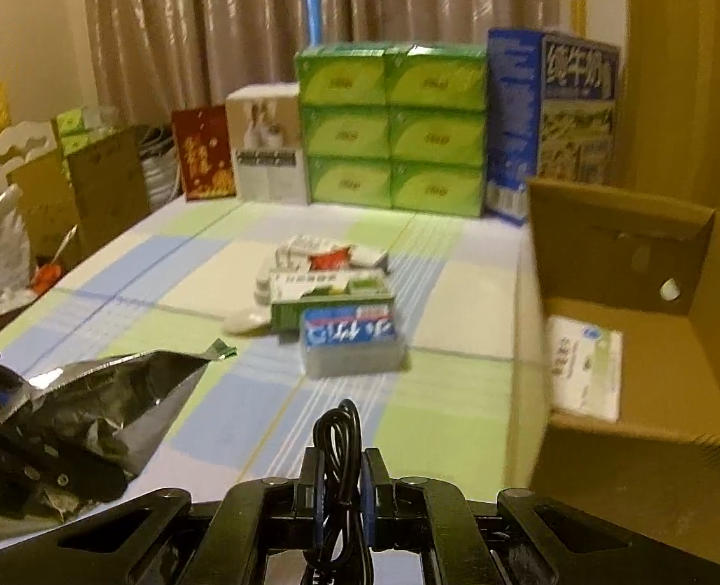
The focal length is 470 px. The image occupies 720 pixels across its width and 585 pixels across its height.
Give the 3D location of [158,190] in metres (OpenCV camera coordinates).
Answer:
(-0.697, -0.372, 1.553)

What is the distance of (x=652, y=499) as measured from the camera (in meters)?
0.162

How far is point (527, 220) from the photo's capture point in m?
0.327

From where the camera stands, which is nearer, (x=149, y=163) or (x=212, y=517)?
(x=212, y=517)

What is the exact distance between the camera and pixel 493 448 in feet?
1.027

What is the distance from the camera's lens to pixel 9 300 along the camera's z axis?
973mm

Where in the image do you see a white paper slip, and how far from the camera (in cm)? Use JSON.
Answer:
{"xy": [582, 363], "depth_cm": 34.7}

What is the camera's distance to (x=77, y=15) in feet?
5.043

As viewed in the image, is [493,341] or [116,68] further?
[116,68]

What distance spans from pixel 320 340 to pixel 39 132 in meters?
1.548

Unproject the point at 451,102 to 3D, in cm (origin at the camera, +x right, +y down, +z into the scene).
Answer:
(12.1, -25.3, 59.0)

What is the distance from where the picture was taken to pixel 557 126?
57.9 centimetres

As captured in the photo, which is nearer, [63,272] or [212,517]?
[212,517]

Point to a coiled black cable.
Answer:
(338, 445)

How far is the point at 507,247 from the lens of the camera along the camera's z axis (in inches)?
23.17

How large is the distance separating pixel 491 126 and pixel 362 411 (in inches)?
17.71

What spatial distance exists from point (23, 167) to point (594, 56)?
54.50 inches

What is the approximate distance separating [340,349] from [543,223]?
0.234 metres

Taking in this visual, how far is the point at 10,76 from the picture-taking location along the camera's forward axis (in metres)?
1.348
